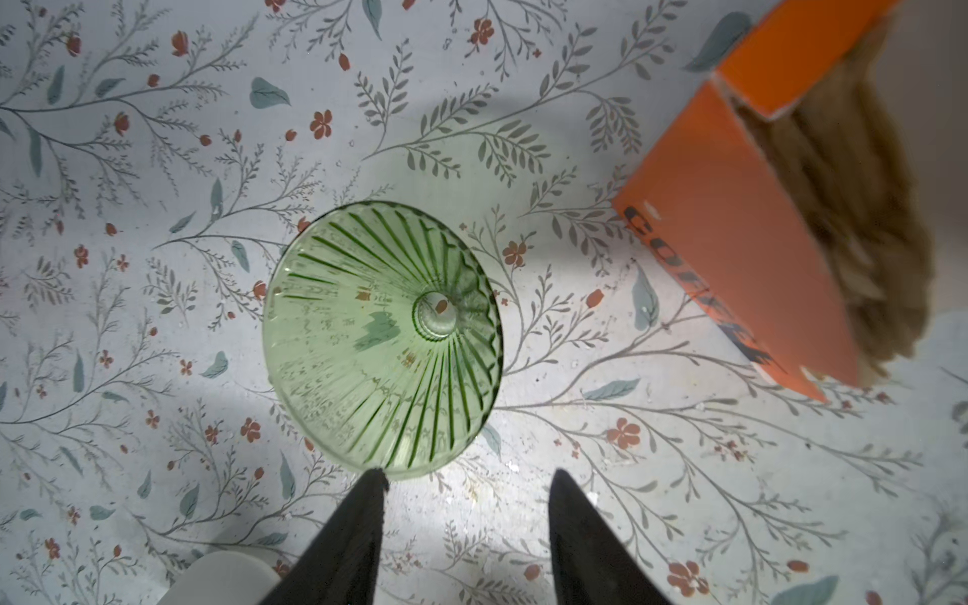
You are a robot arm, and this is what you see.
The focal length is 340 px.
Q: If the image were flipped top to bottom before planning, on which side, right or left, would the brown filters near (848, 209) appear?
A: right
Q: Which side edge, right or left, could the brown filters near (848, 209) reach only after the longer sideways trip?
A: left
